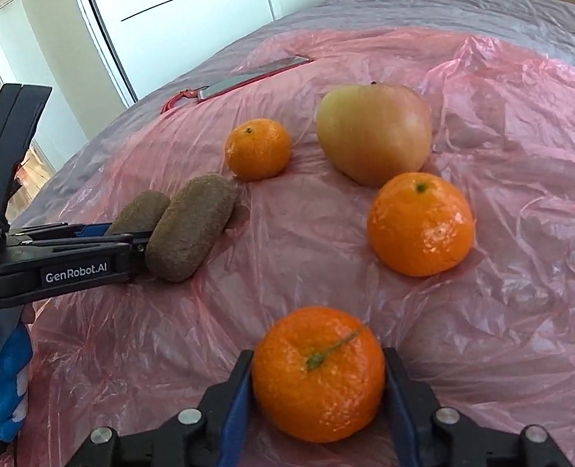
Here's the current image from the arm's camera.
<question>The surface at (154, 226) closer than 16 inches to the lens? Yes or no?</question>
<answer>yes</answer>
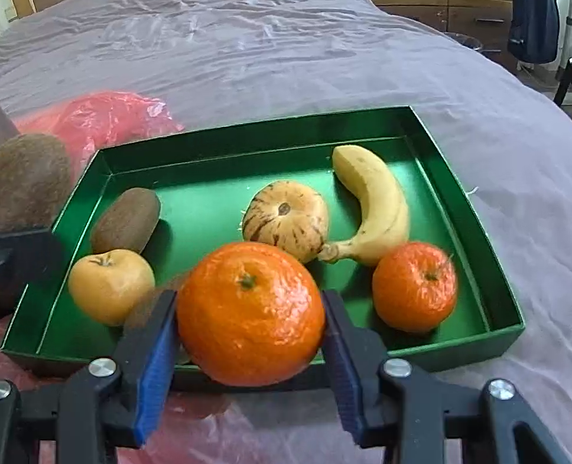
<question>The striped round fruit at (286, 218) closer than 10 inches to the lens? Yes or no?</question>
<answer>yes</answer>
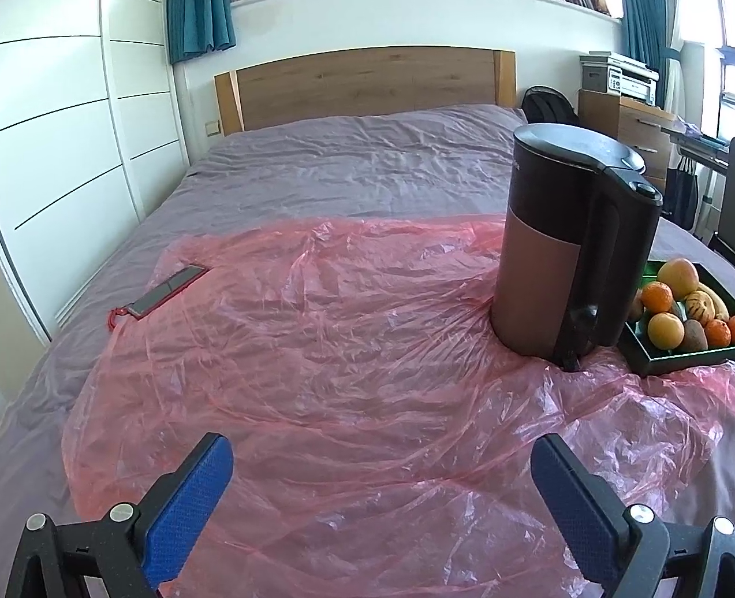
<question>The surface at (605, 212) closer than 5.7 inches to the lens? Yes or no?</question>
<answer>no</answer>
